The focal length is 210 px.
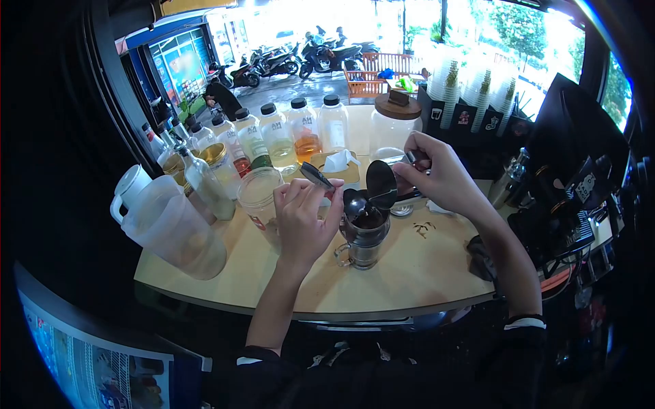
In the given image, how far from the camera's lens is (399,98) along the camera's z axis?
45.6 centimetres

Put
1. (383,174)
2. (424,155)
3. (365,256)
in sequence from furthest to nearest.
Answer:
1. (365,256)
2. (383,174)
3. (424,155)

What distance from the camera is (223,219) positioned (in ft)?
1.835

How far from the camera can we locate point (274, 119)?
0.524 m

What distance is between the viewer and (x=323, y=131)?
0.562 meters

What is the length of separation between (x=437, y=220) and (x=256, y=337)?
49.2cm

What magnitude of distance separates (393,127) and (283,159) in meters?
0.339

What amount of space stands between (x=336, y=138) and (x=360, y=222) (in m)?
0.361

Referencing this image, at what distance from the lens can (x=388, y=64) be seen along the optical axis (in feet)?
12.461

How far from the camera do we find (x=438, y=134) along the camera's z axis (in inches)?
19.66

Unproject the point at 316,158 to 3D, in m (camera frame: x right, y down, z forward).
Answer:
(-0.042, -0.141, 0.549)

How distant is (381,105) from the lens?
0.463 metres

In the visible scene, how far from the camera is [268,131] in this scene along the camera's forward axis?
1.878 feet

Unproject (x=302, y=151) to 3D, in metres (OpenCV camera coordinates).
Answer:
(-0.091, -0.190, 0.643)

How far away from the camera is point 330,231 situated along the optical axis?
26.3cm

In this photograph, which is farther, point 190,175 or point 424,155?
point 190,175

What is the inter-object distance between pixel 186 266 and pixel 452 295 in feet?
2.145

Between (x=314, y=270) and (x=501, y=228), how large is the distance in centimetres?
37.7

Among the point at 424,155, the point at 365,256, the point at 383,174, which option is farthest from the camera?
the point at 365,256

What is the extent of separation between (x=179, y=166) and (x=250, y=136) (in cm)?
24.9

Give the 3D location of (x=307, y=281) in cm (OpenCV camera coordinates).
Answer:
(-5.4, 15.7, 44.7)

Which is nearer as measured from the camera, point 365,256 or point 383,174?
point 383,174

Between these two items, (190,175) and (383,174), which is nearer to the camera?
(383,174)
